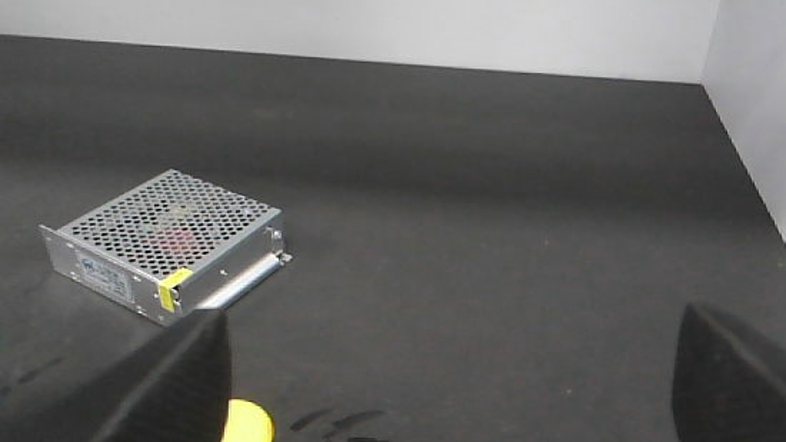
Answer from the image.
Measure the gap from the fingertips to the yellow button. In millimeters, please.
~208 mm
